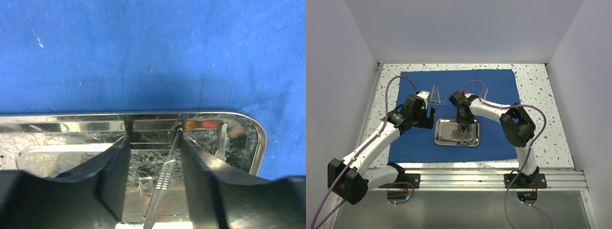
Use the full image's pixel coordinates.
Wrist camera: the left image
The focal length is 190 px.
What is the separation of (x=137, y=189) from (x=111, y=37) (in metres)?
0.133

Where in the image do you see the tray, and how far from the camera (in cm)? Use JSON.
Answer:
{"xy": [71, 117], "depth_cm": 13.6}

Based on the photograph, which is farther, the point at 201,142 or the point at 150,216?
the point at 150,216

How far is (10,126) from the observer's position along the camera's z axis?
141 millimetres

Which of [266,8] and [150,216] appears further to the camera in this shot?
[150,216]

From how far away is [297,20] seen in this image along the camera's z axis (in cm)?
10.4

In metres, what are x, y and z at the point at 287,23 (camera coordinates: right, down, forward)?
(0.074, -0.053, 0.105)

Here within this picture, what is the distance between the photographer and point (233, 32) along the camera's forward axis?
108 millimetres

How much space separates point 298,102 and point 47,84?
17.1cm

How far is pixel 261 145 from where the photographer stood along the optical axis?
0.145 meters

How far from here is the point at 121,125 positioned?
0.140m

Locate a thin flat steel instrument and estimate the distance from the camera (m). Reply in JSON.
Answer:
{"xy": [165, 181], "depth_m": 0.166}

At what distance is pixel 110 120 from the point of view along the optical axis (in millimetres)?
137

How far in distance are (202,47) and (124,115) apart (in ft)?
0.222

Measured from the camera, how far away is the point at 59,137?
14.7 centimetres

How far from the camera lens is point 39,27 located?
4.26 inches

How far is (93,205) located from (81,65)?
87 mm

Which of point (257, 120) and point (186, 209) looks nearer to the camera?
point (257, 120)

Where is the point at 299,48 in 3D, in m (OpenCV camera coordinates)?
(0.085, -0.041, 0.111)
